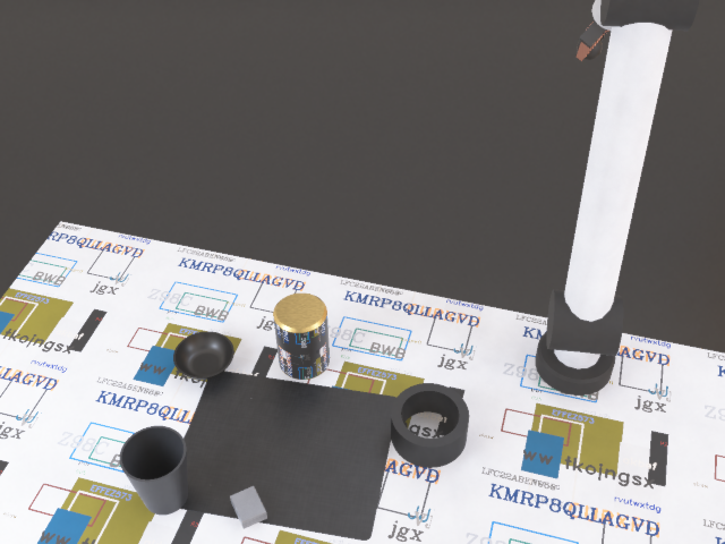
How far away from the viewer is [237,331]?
134.8 cm

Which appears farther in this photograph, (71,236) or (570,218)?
(570,218)

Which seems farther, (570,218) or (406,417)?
(570,218)

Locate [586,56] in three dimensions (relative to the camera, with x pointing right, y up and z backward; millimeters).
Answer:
(356, 343, -1430)

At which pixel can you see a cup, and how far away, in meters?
(156, 461), 1.146 meters

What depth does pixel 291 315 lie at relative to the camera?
1.221 metres

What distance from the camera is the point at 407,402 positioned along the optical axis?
120.2cm

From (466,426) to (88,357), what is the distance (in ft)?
1.839

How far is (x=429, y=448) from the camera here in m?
1.144

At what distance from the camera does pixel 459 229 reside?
2797 millimetres

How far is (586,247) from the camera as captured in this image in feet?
3.708

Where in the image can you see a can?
[301, 336]

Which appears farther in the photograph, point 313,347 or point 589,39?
point 589,39

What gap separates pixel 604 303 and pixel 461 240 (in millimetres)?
1596

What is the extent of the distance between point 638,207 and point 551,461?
72.68 inches

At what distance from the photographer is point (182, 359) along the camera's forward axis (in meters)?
1.294

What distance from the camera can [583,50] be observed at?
1404 mm

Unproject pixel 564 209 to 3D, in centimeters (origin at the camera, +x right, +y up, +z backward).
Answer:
(64.3, 20.0, -285.8)

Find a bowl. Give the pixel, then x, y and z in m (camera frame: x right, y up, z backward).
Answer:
[203, 355], at (-0.232, -0.121, -1.309)

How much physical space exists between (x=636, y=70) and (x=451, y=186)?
1.957m
